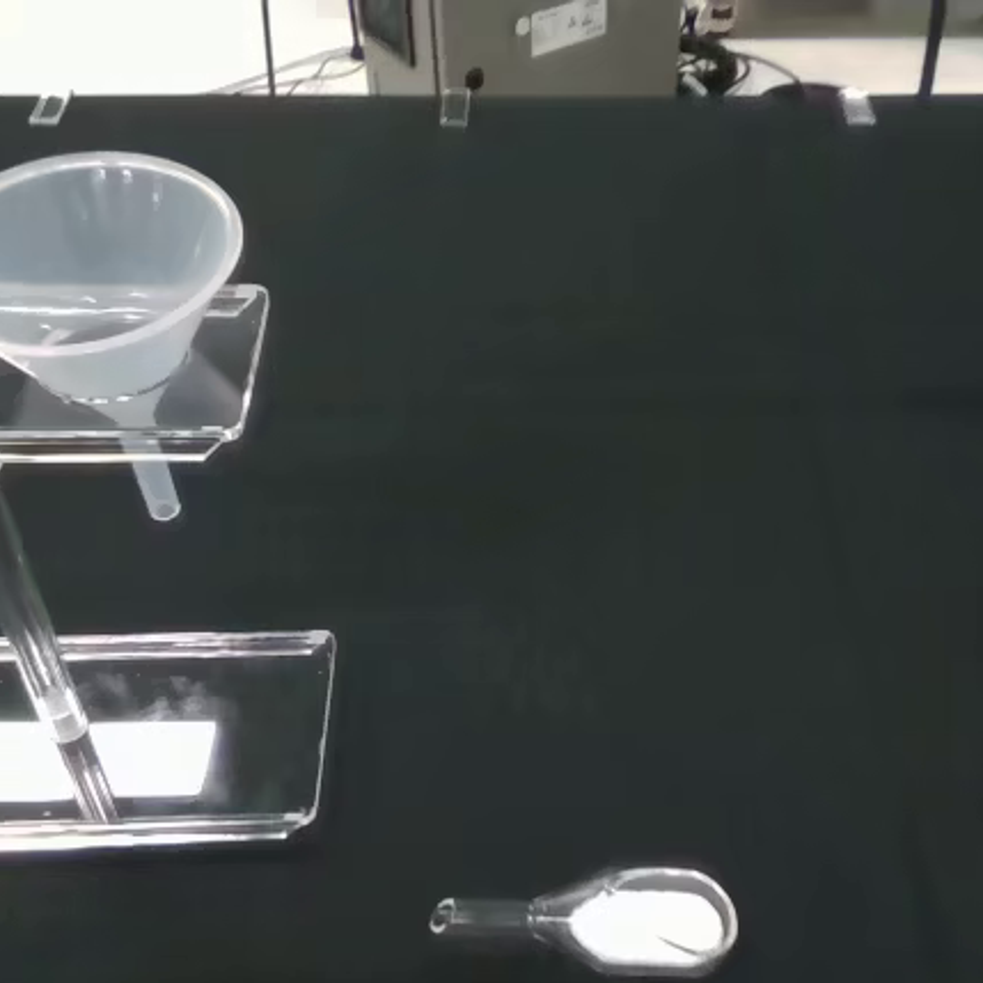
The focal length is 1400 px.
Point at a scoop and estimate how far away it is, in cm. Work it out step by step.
Pixel: (606, 924)
Opposite edges: (429, 922), (736, 922)
Apparent size = 736 − 429 = 307 px
True size ≈ 10.9 cm
Distance = focal length × true size / apparent size = 1400 × 10.9 / 307 = 49.7 cm
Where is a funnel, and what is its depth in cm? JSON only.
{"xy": [79, 273], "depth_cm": 43.3}
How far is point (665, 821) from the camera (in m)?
0.534
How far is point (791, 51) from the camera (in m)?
2.361
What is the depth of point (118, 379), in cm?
39.6
